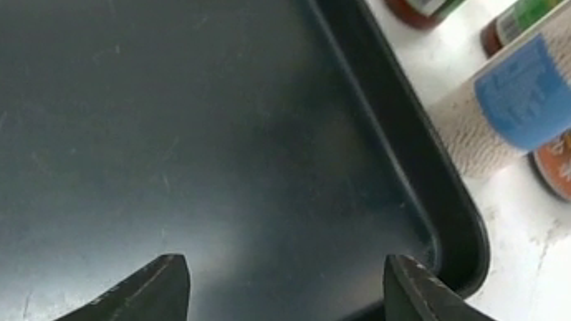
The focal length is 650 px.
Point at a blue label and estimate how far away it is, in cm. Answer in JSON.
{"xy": [527, 101], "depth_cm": 34.5}
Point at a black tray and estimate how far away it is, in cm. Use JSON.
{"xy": [45, 96], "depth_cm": 27.1}
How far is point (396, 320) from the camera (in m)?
0.14
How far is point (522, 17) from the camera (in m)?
0.45
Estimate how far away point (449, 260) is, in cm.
35.2
